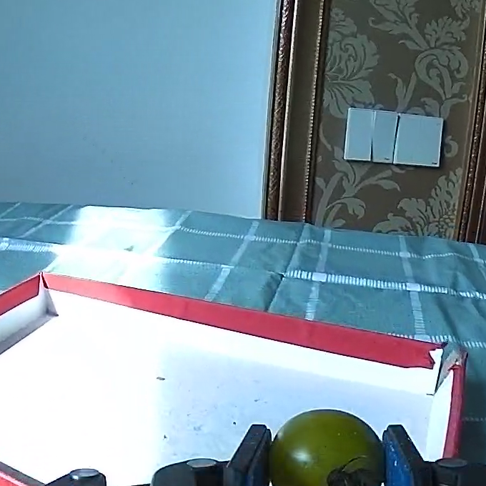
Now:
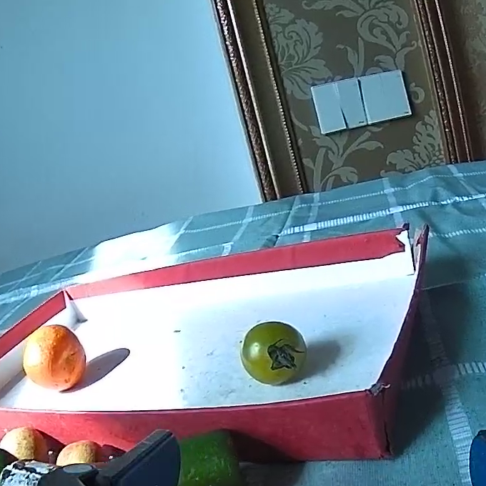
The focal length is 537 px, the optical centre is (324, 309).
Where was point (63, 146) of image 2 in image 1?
[77, 84]
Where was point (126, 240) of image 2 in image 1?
[115, 214]
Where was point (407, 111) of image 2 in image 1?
[434, 162]
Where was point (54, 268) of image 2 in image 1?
[31, 219]
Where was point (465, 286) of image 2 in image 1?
[484, 426]
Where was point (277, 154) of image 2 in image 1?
[292, 164]
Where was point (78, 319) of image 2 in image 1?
[48, 310]
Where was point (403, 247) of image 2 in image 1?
[432, 365]
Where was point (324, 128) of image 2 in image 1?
[348, 153]
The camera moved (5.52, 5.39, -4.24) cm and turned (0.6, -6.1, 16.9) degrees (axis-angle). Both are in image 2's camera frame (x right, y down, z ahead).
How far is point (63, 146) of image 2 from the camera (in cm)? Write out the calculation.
Match in image 1: (77, 84)
Lens distortion: too large to triangulate
Depth by eye ~ 88.8 cm
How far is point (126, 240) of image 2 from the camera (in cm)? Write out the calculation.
Match in image 1: (115, 214)
Lens distortion: too large to triangulate
Depth by eye ~ 71.7 cm
